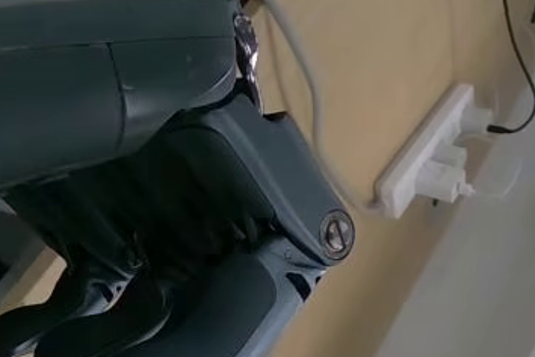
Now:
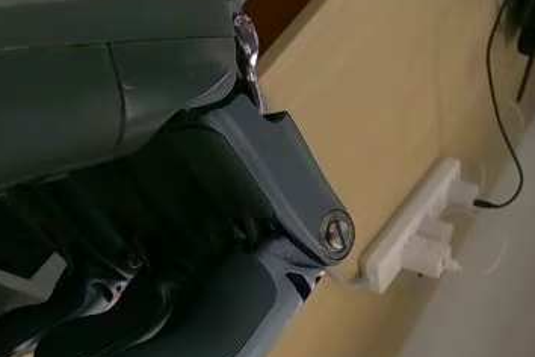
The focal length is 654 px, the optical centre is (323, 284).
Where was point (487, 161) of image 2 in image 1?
[501, 86]
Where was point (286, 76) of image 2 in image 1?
out of view
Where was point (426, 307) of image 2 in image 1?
[443, 236]
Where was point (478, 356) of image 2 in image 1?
[492, 284]
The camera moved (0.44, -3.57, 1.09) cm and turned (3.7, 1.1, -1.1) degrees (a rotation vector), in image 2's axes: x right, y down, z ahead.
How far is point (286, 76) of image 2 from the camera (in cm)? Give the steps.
In image 1: out of view, so can't triangulate
Depth by eye ≈ 50.2 cm
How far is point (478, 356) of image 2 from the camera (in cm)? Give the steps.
In image 1: (492, 284)
Lens distortion: small
Without the rotation = (492, 284) rotated by (-3.7, -1.1, 1.1) degrees = (479, 329)
Disparity in y = 329 - 356 = -27 px
Pixels from centre = 329 - 284 = 45 px
Depth = (focal length × move down - pixels from centre × move ahead) / disparity = (654 × (-3.57) - 45 × 1.09) / (-27) = (-2334.78 - 49.05) / (-27) = -2383.83 / (-27) = 88.3 cm
